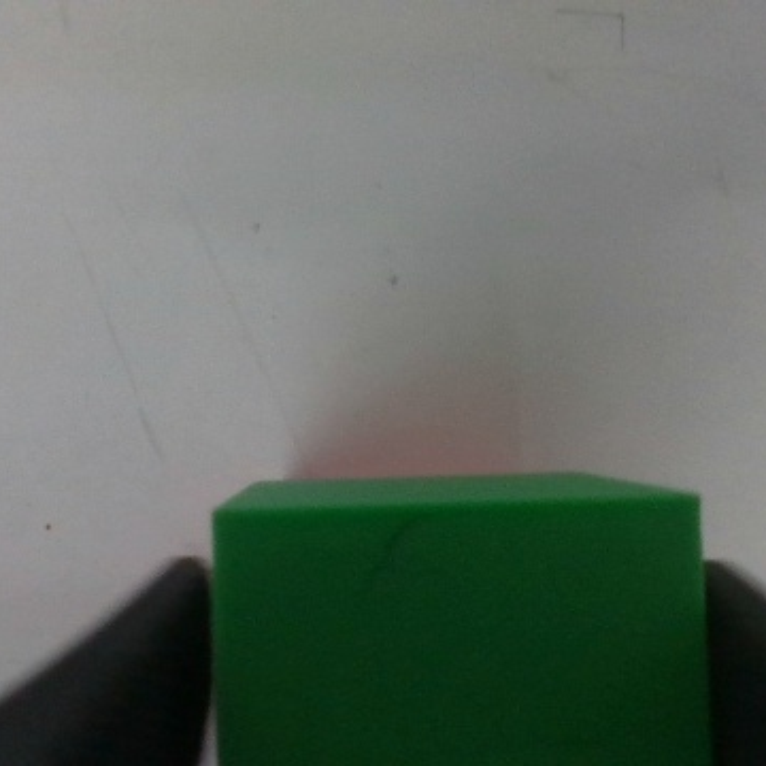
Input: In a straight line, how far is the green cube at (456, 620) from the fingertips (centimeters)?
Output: I'd put it at 1.7 centimeters.
